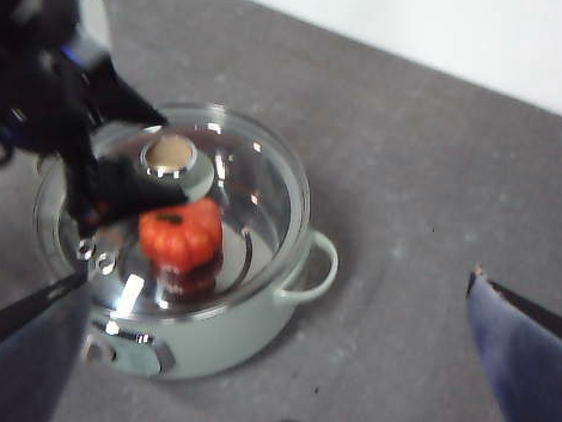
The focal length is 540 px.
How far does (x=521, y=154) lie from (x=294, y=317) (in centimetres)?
38.8

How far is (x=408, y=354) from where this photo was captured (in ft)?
1.793

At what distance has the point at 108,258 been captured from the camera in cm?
48.6

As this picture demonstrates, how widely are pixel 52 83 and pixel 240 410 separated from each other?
1.086 ft

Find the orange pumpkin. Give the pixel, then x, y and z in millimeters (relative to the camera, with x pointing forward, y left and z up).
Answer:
(181,234), at (492, 91, -22)

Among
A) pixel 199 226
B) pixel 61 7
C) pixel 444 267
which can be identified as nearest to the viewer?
pixel 61 7

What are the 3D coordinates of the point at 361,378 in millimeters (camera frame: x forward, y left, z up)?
(530, -78, -161)

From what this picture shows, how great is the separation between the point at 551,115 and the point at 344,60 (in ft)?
1.009

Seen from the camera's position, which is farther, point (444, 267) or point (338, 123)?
point (338, 123)

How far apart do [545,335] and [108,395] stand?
18.92 inches

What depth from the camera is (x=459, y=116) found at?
0.756 meters

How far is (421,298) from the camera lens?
0.585 metres

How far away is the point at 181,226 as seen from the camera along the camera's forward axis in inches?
19.44

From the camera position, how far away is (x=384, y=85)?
79.0 centimetres

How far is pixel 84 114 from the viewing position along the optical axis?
0.363 meters

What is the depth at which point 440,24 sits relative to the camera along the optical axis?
776mm

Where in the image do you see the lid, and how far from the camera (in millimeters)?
(254, 178), 555 millimeters

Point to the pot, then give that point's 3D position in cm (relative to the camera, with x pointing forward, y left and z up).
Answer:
(212, 340), at (44.4, 5.6, -10.5)

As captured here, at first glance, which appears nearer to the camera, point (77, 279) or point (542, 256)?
point (77, 279)

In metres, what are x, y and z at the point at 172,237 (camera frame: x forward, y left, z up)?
(0.491, 0.098, -0.024)
